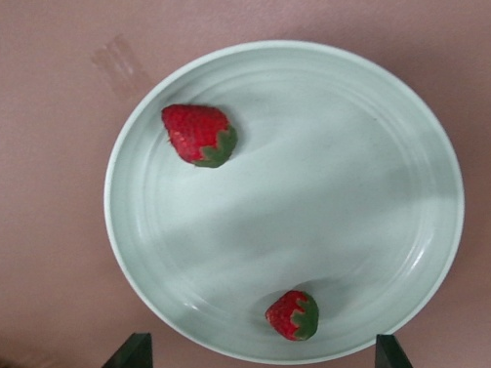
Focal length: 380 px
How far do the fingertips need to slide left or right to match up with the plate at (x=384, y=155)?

right by 6.4 centimetres

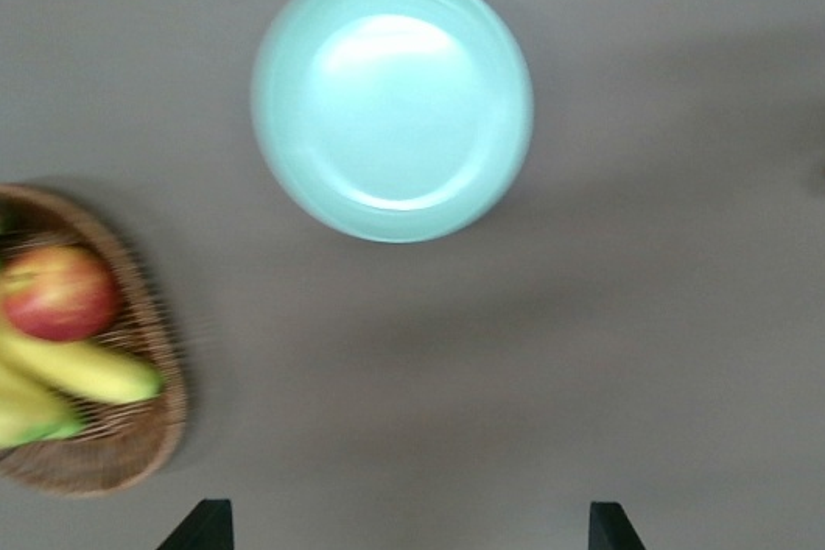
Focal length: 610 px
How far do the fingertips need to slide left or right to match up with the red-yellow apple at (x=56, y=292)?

left by 28.6 centimetres

